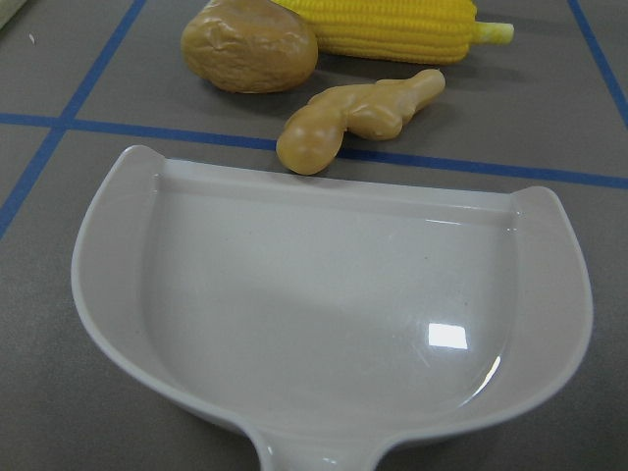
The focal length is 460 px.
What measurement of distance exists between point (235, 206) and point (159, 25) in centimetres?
21.0

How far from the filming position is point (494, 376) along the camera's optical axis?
0.705ft

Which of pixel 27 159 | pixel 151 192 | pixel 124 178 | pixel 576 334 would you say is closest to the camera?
pixel 576 334

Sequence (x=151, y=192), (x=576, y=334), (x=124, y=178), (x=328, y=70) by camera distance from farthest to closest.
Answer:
(x=328, y=70)
(x=151, y=192)
(x=124, y=178)
(x=576, y=334)

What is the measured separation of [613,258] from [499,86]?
159 millimetres

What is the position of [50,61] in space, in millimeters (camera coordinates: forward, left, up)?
(343, 199, 134)

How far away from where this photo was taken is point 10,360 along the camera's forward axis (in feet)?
0.69

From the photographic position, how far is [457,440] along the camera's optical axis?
0.657 ft

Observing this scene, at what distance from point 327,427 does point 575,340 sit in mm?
107

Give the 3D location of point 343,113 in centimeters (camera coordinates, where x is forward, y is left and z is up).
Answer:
(28.5, -1.8, 7.8)

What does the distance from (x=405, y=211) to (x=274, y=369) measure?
0.12 metres

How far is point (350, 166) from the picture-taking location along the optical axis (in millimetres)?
294

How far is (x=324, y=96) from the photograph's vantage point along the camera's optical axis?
0.29 metres

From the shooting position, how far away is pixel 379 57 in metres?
0.35

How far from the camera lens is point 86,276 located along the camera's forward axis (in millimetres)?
188

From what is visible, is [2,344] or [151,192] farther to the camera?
[151,192]

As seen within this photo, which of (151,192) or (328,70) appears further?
(328,70)

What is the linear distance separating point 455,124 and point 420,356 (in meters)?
0.18

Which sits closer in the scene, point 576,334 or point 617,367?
point 576,334

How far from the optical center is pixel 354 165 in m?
0.29

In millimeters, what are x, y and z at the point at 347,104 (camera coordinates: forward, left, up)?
(287, -21, 84)

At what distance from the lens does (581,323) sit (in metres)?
0.18
